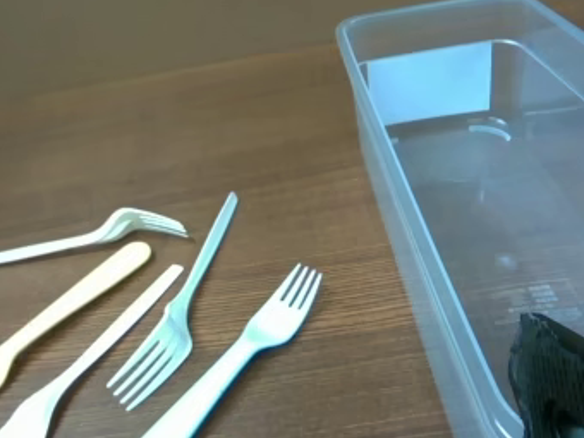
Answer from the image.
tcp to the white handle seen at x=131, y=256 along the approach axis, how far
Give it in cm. About 22.7 centimeters
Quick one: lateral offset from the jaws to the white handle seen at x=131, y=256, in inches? Left 3.0 inches
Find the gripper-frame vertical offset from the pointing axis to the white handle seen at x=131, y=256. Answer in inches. Down 6.2 inches
